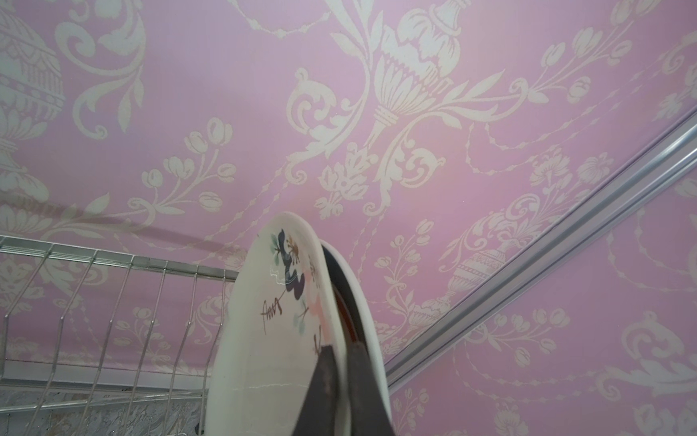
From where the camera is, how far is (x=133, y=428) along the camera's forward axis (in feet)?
1.259

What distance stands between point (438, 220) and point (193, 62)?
1.004 feet

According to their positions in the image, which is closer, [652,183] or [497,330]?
[652,183]

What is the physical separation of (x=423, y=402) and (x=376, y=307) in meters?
0.226

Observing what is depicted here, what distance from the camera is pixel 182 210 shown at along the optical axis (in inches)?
11.06

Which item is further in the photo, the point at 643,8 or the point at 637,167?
the point at 637,167

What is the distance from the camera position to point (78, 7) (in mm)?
173

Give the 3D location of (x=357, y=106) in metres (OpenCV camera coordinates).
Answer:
(0.009, -0.097, 0.248)

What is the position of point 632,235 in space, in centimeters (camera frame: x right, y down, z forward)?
(35.8, 2.0, 35.3)

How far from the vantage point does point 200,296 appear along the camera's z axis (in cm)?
36.5

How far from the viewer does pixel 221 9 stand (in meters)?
0.187

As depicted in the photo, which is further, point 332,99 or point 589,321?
point 589,321

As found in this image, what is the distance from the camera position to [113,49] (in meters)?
0.190

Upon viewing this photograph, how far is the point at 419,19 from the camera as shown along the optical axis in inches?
8.40

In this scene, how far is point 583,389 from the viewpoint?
0.354 metres

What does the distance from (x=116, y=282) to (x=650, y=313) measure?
0.626 meters

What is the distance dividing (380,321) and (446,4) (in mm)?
429

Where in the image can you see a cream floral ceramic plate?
(270, 325)
